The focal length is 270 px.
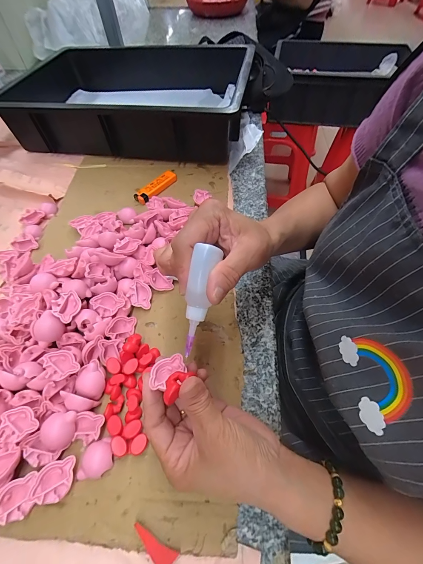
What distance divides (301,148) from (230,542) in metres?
1.477

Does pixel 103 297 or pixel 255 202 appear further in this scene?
pixel 255 202

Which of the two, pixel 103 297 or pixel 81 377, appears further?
pixel 103 297

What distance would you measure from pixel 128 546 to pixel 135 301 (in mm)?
220

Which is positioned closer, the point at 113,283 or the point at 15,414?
the point at 15,414

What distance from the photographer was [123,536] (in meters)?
0.212

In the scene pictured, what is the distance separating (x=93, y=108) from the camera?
42.7cm

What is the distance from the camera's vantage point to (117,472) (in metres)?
0.235

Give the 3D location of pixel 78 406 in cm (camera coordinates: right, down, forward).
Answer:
(-12.3, 11.5, 24.5)

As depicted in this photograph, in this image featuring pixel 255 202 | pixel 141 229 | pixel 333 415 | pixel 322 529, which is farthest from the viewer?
pixel 255 202

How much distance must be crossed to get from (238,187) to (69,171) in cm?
31.2

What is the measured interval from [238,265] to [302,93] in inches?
47.22

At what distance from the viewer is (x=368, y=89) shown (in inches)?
38.96

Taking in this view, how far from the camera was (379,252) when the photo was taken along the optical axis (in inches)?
8.01

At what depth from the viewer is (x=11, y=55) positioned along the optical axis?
818mm

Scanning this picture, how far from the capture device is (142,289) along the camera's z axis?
328 mm

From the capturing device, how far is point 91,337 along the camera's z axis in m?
0.285

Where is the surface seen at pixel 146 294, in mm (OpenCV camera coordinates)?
(-81, 16, 328)

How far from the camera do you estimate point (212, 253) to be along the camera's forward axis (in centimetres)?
20.8

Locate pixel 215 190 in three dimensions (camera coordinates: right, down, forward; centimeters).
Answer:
(0.7, -15.7, 45.7)

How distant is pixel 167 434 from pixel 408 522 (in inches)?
7.40

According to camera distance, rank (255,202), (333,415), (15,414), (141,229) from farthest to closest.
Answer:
(255,202)
(141,229)
(333,415)
(15,414)

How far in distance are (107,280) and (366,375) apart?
0.275 metres
